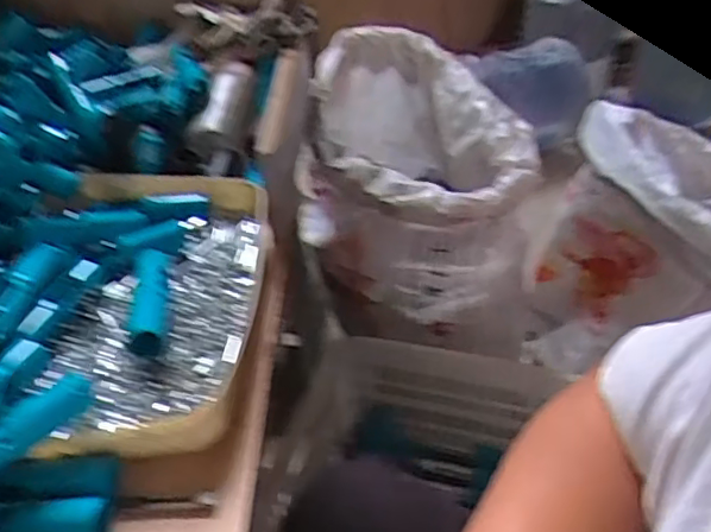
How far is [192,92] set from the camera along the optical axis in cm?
85.4

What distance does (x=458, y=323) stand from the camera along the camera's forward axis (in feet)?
3.55

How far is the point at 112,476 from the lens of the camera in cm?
50.7

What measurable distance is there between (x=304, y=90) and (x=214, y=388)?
0.66m

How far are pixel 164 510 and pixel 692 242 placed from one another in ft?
2.12

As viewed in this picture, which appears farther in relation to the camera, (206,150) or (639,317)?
(639,317)

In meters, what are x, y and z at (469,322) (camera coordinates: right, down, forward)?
(0.177, 0.088, 1.090)

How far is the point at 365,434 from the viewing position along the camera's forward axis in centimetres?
118.5

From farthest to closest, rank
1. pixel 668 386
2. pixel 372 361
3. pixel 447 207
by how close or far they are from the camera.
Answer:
pixel 372 361
pixel 447 207
pixel 668 386

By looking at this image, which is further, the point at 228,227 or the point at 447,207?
the point at 447,207

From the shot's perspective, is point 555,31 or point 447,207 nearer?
point 447,207

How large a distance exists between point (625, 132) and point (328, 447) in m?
0.64

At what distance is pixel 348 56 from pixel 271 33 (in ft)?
0.91

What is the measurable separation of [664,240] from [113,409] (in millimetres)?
719

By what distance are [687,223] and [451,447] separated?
19.90 inches

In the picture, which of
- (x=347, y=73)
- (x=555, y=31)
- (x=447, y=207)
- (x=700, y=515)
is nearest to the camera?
(x=700, y=515)

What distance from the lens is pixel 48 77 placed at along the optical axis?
82.9 centimetres

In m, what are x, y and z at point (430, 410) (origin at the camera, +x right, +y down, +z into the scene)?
(0.118, 0.227, 1.095)

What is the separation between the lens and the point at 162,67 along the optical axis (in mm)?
933

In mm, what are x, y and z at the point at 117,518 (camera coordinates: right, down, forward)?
(-169, 179, 495)

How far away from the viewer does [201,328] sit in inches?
23.02

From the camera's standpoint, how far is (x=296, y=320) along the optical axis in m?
1.46

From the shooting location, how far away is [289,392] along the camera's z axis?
128.5cm
